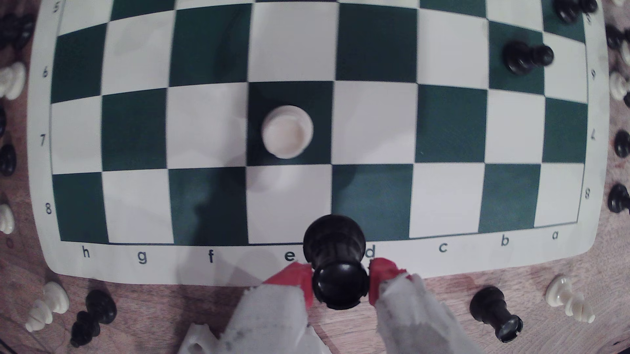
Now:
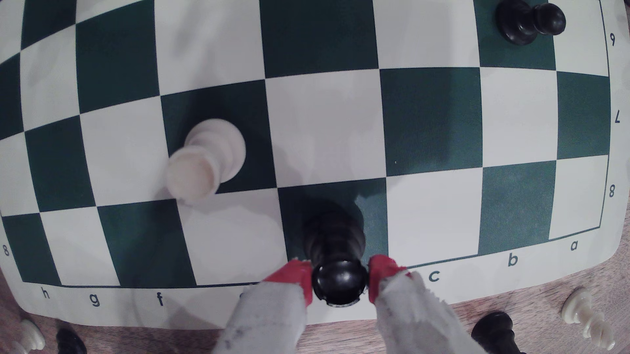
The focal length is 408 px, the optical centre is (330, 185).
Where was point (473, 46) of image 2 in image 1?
[485, 73]
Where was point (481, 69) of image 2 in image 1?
[489, 90]
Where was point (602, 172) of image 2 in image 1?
[579, 177]
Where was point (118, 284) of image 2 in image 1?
[172, 242]
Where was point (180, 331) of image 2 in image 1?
[223, 289]
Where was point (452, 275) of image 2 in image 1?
[457, 248]
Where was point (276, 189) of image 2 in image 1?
[330, 165]
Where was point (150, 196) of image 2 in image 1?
[221, 163]
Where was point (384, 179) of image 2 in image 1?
[412, 165]
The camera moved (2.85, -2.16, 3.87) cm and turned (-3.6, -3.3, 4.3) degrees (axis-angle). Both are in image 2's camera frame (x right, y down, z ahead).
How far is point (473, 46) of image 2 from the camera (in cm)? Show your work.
Same point in image 1: (485, 73)
Lens distortion: too large to triangulate
Depth by eye ≈ 13.3 cm
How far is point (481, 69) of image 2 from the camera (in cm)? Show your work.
Same point in image 1: (489, 90)
Lens distortion: too large to triangulate
Depth by eye ≈ 13.5 cm
